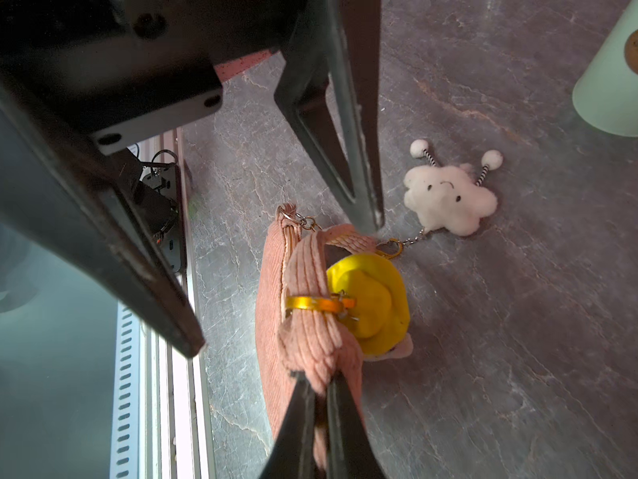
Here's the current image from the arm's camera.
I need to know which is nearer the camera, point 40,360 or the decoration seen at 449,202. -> the decoration seen at 449,202
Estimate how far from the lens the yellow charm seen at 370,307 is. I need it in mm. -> approximately 146 mm
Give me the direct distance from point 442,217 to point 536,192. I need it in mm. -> approximately 109 mm
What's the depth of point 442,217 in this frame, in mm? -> approximately 297 mm
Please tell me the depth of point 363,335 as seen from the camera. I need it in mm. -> approximately 145 mm
